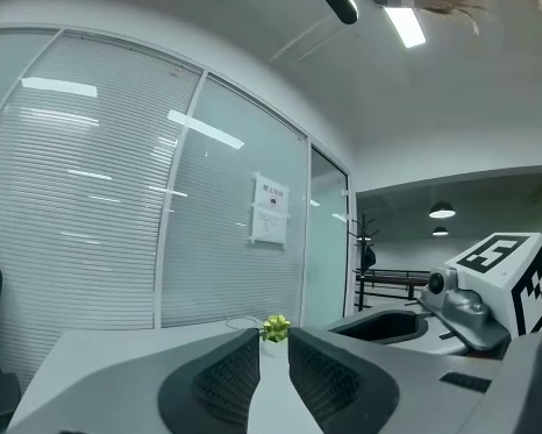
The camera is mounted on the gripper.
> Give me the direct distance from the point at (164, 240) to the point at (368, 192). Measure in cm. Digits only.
240
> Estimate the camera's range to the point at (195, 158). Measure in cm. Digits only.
95
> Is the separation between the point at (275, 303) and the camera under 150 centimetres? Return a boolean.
True
